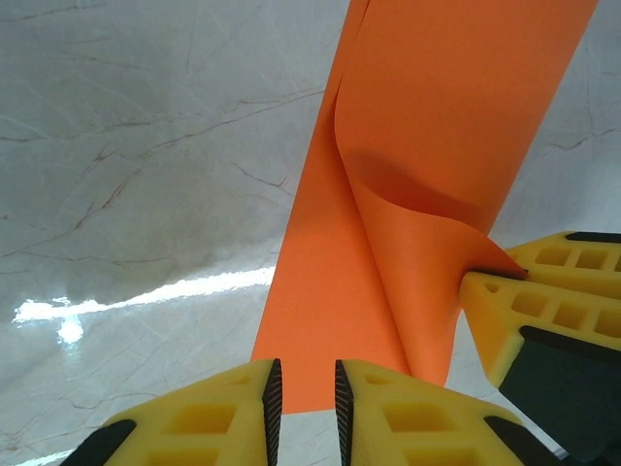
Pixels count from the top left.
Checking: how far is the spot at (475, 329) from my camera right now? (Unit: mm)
145 mm.
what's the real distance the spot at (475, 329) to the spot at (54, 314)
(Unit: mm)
141 mm.
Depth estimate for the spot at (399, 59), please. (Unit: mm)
122 mm.
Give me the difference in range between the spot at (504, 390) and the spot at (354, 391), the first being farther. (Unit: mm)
63 mm.
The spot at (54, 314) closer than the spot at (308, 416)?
Yes.
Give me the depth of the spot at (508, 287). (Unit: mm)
134 mm.
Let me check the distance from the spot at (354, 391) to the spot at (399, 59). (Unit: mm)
102 mm.
